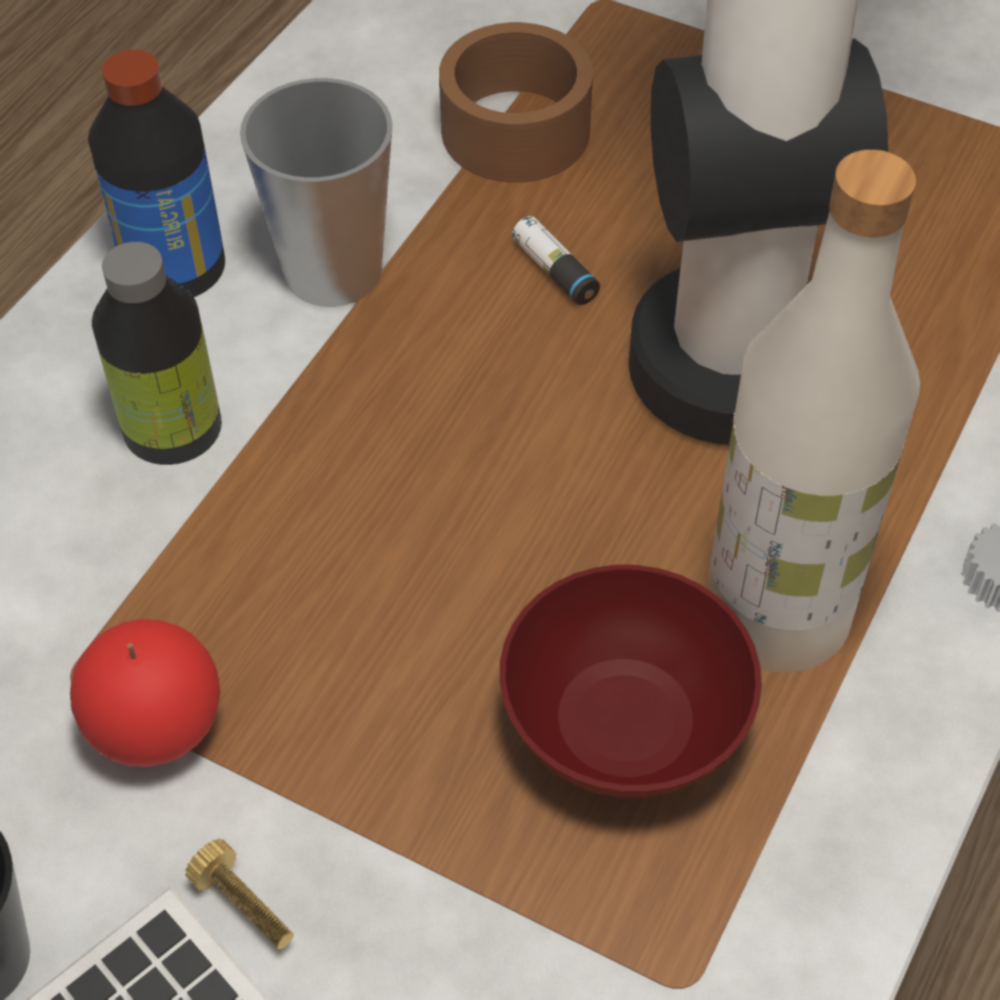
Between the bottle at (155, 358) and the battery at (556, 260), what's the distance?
approx 25.8 centimeters
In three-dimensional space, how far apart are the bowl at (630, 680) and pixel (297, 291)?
Best guess: 32.1 centimeters.
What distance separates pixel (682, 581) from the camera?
Roughly 85.7 centimeters.
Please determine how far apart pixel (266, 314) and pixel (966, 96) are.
Close to 48.0 centimeters.
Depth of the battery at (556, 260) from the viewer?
About 102.7 centimeters.
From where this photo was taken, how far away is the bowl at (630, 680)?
The depth is 87.3 centimeters.
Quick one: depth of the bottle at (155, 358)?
About 89.3 centimeters from the camera.
